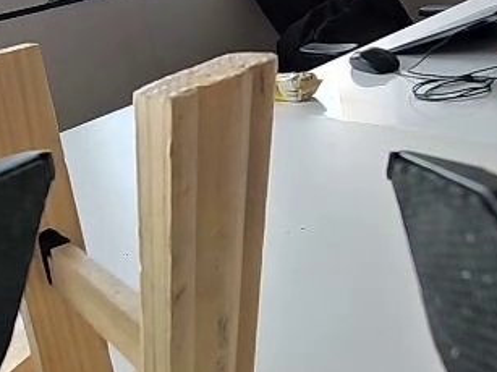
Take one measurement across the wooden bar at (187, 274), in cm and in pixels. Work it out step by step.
True span ≈ 3.6 cm
Endpoints: (141, 274), (259, 274)
Span in pixels = 259 − 141 = 118 px
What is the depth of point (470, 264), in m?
0.073
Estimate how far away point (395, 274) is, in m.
0.373
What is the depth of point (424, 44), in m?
0.905
